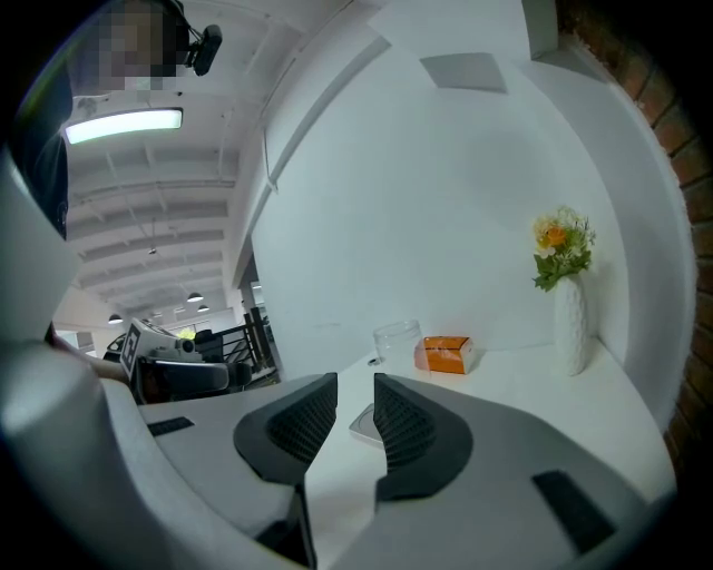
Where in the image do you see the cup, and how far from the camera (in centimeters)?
column 398, row 341, 21.3 cm
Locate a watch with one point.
The camera can't see the watch from here.
